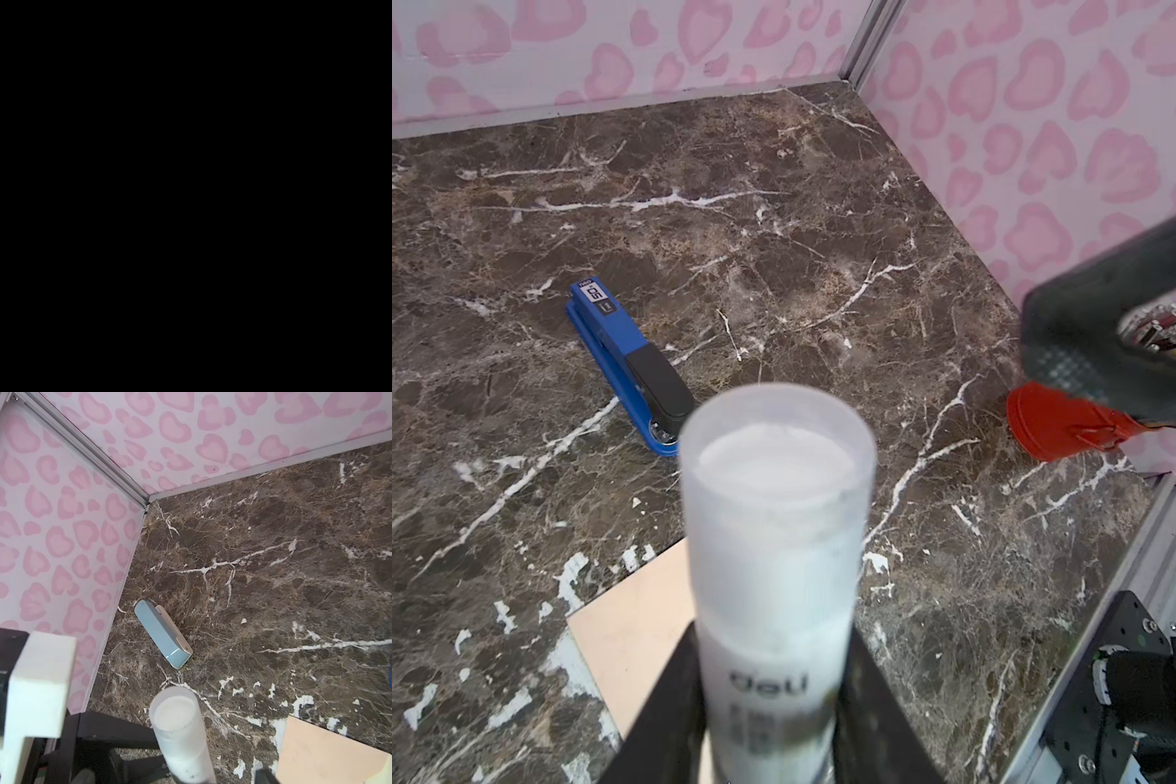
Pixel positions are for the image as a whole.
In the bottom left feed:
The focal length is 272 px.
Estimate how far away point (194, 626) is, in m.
0.532
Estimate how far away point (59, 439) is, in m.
0.650
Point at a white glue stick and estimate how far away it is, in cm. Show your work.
Pixel: (181, 740)
Endpoints: (158, 743), (205, 732)
Apparent size = √((205 - 158)² + (743 - 732)²) = 48 px
True size ≈ 2.4 cm
Distance = focal length · true size / apparent size = 272 · 2.4 / 48 = 13.6 cm
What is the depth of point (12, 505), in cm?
59.6
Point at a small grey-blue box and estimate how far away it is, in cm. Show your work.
Pixel: (163, 633)
Endpoints: (141, 600), (185, 663)
Apparent size = √((185 - 141)² + (663 - 600)²) = 77 px
True size ≈ 14.9 cm
Distance = focal length · true size / apparent size = 272 · 14.9 / 77 = 52.6 cm
